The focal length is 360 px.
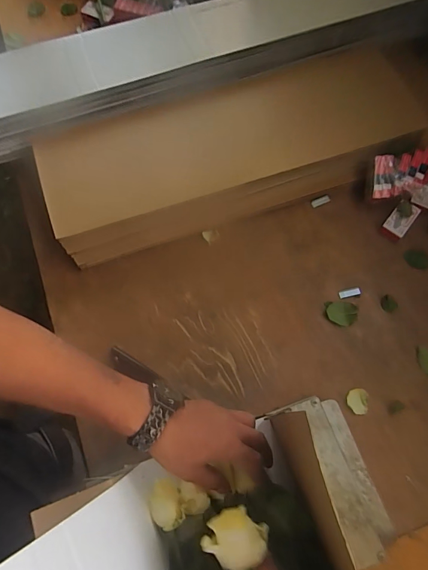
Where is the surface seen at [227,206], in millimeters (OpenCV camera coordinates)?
(23, -129, 616)

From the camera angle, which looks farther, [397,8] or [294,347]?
[397,8]

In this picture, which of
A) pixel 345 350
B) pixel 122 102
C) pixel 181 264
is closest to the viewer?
pixel 345 350

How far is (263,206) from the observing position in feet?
2.09

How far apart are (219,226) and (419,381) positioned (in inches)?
15.62

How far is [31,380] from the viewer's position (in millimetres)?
314

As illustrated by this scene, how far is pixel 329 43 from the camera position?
0.75 meters

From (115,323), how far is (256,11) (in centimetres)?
62.3

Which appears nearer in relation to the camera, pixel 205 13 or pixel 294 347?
pixel 294 347

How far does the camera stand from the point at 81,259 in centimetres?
59.7

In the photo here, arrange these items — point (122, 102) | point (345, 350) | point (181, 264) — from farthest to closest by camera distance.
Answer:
point (122, 102)
point (181, 264)
point (345, 350)

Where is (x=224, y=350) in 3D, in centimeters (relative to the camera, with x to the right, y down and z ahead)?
(1.7, 10.4, 55.3)

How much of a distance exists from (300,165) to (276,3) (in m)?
0.35

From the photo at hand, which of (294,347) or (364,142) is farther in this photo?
(364,142)

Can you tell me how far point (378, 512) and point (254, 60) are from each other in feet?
2.57

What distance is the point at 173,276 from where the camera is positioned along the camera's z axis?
1.956 ft

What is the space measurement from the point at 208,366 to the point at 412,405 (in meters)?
0.31

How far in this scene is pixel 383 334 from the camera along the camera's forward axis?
551 millimetres

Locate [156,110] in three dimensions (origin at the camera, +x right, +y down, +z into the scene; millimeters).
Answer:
(-97, -295, 653)

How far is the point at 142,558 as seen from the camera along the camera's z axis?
1.044 ft

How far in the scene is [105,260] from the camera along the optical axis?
605 mm

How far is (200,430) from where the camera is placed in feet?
1.17
